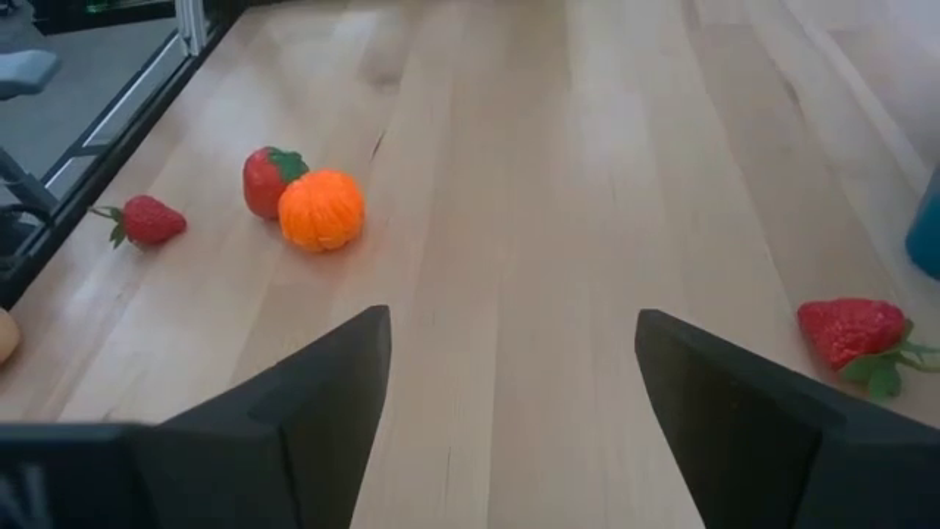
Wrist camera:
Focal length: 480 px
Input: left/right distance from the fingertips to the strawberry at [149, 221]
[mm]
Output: Just about 228 mm to the left.
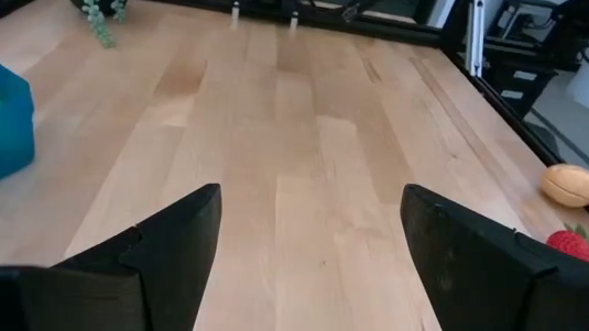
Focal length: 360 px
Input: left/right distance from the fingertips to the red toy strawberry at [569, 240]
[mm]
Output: Just about 224 mm to the right.
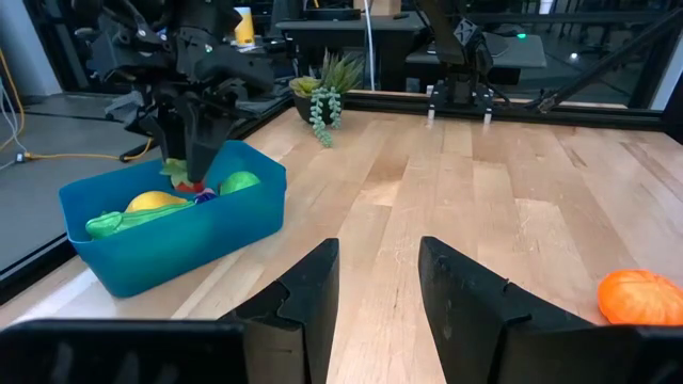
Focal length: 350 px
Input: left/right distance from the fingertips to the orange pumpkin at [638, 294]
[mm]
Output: Just about 195 mm to the right.
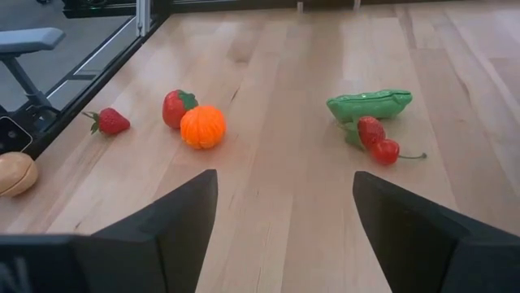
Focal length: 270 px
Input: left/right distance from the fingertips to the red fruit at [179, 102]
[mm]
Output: Just about 107 mm to the left.
